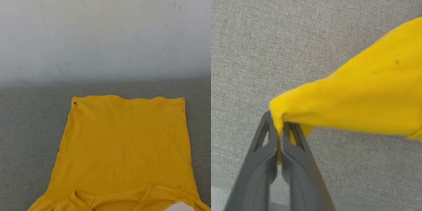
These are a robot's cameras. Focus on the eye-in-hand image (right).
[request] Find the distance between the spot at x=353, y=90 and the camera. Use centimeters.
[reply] 12.1 centimeters.
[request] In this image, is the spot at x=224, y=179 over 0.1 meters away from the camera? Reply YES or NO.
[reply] YES.
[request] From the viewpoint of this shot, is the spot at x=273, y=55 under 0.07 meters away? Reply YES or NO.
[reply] NO.
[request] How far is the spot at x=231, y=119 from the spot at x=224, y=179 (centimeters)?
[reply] 4.9 centimeters.
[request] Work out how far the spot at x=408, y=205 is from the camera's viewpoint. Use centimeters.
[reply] 17.1 centimeters.
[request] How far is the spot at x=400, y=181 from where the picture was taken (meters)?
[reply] 0.170 meters.
